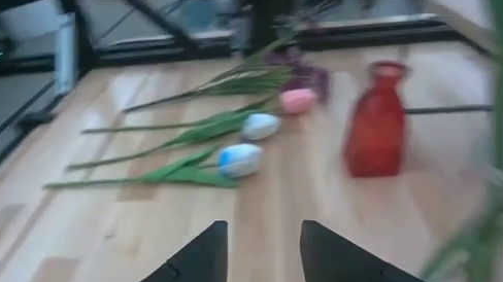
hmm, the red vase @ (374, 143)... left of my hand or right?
right
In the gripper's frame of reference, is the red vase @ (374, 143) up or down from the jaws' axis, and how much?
down: 0.03 meters
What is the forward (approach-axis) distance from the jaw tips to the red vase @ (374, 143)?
~0.23 meters
